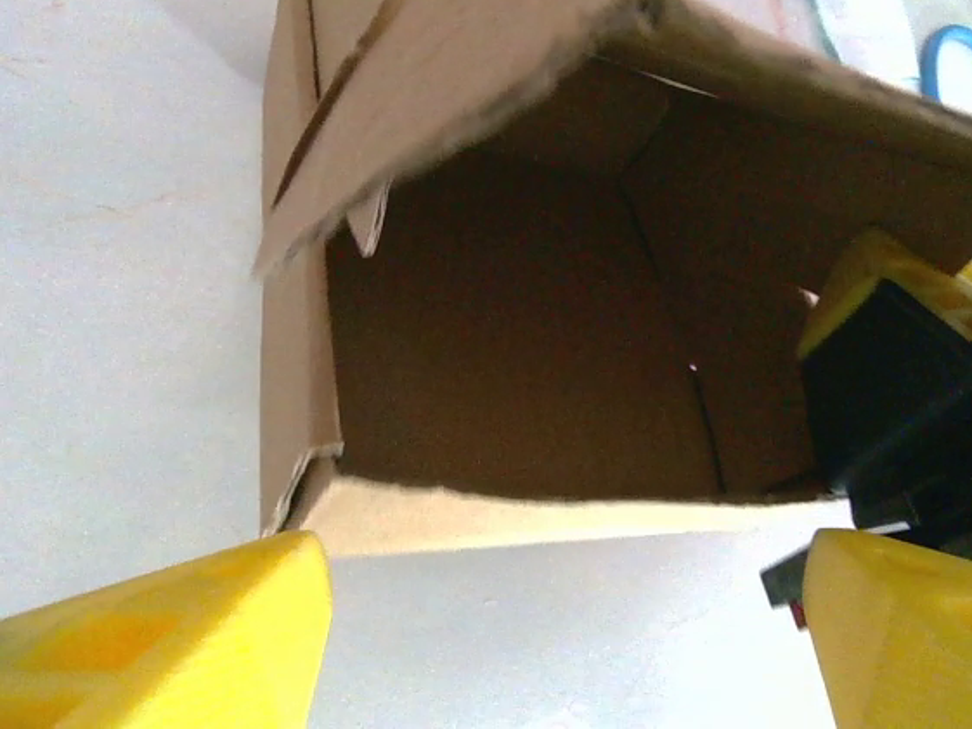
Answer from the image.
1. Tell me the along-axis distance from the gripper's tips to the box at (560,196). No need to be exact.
Around 19 centimetres
